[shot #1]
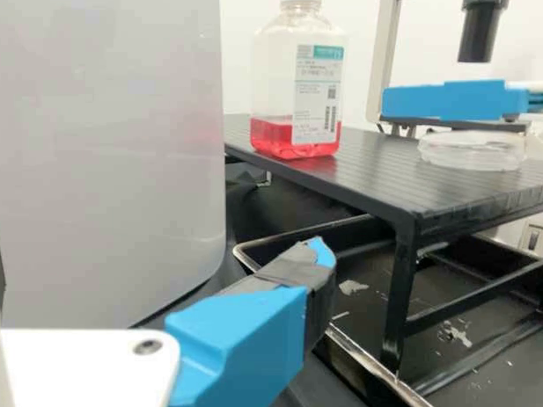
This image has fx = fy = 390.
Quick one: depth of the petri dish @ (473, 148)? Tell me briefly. About 346 mm from the camera.
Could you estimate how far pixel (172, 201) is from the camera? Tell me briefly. Maybe 362 mm.
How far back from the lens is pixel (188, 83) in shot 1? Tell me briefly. It's about 349 mm away.
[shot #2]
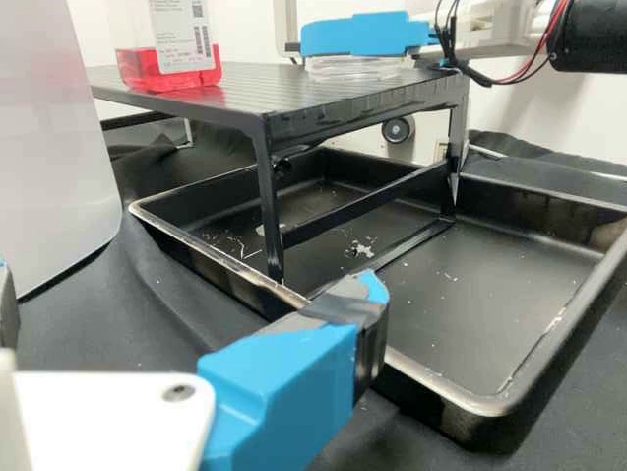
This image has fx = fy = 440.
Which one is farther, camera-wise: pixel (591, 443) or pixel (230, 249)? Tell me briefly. I'd go with pixel (230, 249).
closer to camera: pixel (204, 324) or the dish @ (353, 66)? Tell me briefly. That would be pixel (204, 324).
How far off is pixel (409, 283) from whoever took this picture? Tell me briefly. 374 mm, roughly.
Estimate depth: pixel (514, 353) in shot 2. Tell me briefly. I'd estimate 296 mm.
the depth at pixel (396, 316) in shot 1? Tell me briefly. Roughly 259 mm from the viewpoint.
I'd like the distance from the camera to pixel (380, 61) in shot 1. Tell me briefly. I'd say 642 mm.
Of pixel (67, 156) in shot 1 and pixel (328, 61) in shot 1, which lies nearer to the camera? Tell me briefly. Pixel (67, 156) in shot 1 is nearer.
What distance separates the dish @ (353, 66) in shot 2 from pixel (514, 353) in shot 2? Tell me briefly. approx 253 mm
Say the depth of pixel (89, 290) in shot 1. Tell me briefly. About 313 mm from the camera.
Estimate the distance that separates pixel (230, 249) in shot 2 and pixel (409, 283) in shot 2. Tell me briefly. Roughly 179 mm.
